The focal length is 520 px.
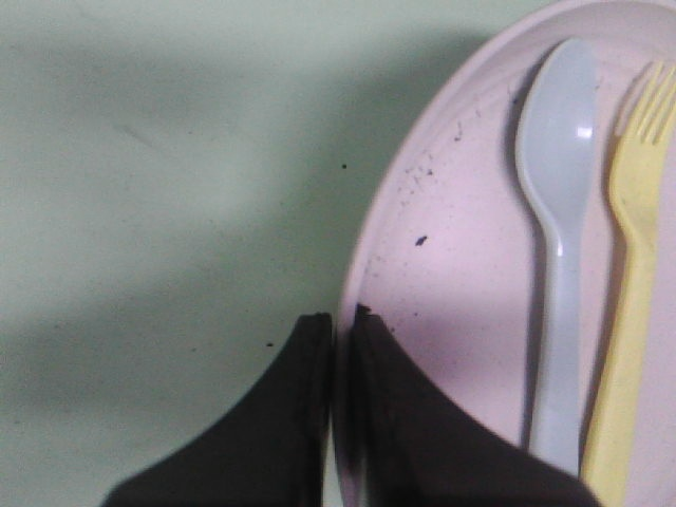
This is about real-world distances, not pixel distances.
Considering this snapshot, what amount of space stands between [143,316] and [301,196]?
0.219 ft

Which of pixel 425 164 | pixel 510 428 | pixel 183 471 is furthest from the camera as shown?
pixel 510 428

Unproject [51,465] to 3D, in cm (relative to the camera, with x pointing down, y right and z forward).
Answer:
(6.6, -8.1, 14.7)

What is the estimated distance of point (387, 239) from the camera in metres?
0.15

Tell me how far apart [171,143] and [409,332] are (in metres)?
0.10

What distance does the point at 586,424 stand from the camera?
0.19 meters

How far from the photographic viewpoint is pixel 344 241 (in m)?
0.19

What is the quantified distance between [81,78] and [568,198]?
161 mm

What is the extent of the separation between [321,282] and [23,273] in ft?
0.30

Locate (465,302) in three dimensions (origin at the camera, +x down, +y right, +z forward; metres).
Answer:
(0.023, 0.039, 0.162)

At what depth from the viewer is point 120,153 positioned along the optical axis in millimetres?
165

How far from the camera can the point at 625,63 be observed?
0.575 ft

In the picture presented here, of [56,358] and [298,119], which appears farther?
[298,119]

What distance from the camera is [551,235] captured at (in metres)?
0.17

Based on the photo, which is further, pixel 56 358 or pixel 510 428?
pixel 510 428

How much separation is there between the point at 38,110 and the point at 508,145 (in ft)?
0.47

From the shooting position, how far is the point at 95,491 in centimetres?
15.0

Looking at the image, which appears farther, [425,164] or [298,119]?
[298,119]

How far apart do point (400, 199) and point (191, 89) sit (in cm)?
8.4

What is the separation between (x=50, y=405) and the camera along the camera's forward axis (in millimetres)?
148

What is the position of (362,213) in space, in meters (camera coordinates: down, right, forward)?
(-0.006, 0.009, 0.198)

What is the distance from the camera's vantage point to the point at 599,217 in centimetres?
18.8

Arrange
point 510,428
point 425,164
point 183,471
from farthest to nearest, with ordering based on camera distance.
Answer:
point 510,428 > point 425,164 > point 183,471
